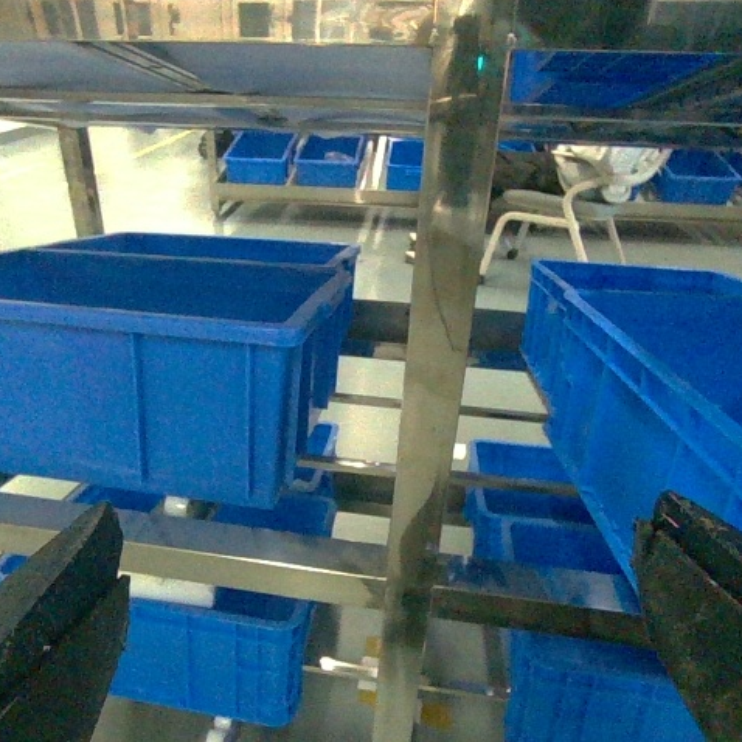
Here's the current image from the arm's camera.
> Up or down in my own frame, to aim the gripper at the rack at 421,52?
up
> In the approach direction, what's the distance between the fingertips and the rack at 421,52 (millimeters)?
309 millimeters
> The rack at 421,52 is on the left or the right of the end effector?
right
